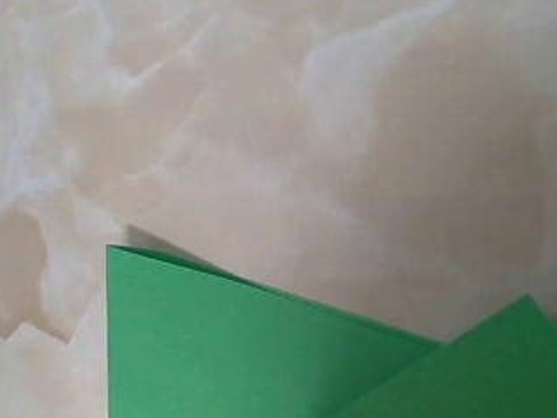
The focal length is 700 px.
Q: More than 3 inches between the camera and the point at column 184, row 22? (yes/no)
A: Yes
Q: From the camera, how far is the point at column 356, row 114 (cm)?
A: Close to 8.1 centimeters.
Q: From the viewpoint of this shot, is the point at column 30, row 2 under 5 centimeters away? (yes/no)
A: No
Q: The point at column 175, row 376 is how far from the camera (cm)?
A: Looks like 10.8 centimeters.
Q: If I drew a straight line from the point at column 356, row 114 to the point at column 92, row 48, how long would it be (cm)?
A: approx 5.5 centimeters
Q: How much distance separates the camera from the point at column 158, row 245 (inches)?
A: I'd estimate 4.3 inches.
